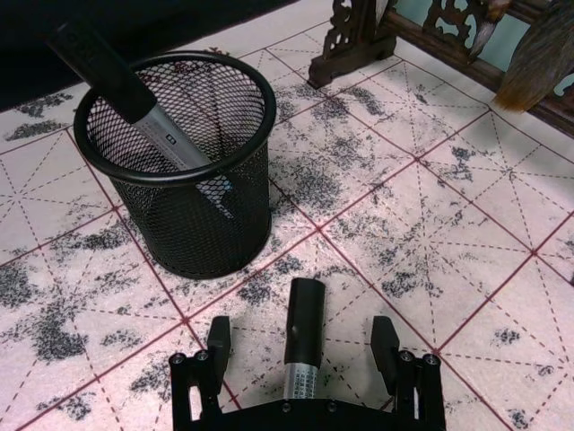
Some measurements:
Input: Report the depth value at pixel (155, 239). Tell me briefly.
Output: 0.185 m, roughly.
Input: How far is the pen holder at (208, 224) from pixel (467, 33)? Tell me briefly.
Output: Best guess: 0.220 m.
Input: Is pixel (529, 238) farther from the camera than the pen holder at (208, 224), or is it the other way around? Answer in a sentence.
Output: Pixel (529, 238) is farther.
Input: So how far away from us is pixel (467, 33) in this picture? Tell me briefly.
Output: Close to 0.242 m.
